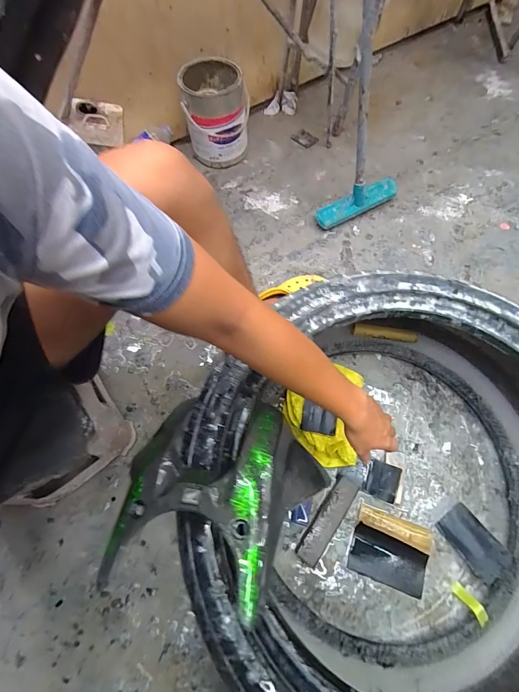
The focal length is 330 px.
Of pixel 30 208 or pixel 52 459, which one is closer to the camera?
pixel 30 208

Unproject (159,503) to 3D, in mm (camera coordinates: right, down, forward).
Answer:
(-122, 192, 414)

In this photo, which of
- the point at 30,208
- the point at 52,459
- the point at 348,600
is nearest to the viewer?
the point at 30,208

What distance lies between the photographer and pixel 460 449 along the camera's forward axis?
0.690m

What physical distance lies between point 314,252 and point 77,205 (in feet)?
2.402

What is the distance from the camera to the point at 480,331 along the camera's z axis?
0.528 m

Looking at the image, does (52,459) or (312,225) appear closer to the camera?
(52,459)

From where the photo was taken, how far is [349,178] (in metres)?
0.984

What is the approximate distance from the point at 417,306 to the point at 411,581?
497 millimetres

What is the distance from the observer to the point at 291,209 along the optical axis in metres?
0.921

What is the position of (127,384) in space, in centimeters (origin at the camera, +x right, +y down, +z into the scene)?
(-29.3, 8.4, 74.2)

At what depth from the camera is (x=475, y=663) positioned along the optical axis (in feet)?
1.813

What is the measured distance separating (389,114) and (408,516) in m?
1.151

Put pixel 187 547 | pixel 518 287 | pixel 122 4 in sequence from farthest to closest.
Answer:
pixel 518 287 > pixel 122 4 > pixel 187 547

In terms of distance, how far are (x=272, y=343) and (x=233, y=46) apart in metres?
1.022

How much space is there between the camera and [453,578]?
0.613m

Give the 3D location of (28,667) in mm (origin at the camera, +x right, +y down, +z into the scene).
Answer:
(-384, 532, 578)

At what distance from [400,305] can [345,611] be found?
21.61 inches

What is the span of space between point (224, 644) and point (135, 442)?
0.406m

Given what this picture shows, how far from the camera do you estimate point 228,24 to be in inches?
32.55

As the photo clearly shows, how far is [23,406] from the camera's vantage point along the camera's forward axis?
44.7 cm

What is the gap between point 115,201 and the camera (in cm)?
19.8

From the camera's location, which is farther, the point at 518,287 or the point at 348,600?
the point at 518,287
